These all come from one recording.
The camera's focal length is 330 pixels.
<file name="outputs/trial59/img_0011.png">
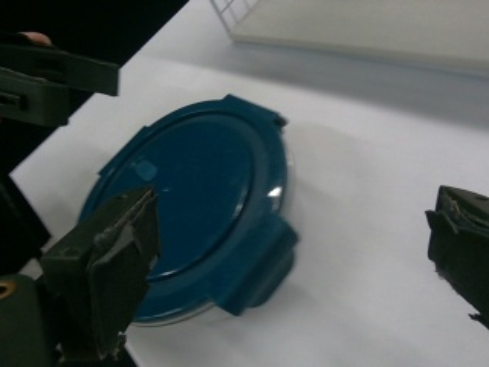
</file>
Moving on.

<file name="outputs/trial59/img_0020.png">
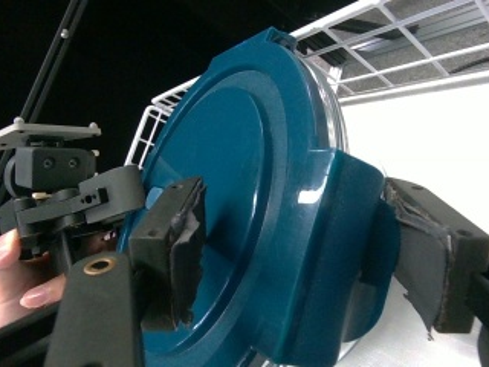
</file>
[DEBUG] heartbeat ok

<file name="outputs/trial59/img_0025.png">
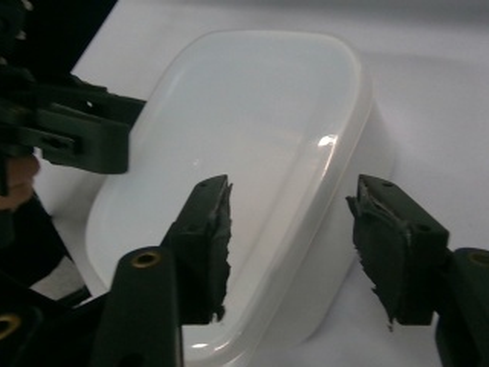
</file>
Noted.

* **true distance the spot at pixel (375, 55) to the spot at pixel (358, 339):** 0.142 m
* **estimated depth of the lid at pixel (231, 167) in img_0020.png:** 0.099 m
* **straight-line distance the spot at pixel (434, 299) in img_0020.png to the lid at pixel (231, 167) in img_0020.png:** 0.062 m
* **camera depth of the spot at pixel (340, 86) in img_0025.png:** 0.102 m
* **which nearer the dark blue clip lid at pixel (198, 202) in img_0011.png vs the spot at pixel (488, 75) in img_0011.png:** the dark blue clip lid at pixel (198, 202) in img_0011.png
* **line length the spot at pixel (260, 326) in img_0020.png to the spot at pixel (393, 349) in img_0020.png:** 0.080 m
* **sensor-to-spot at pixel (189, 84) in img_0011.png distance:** 0.385 m
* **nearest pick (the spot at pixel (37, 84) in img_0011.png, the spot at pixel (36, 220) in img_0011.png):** the spot at pixel (37, 84) in img_0011.png
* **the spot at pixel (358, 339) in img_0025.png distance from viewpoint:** 0.134 m
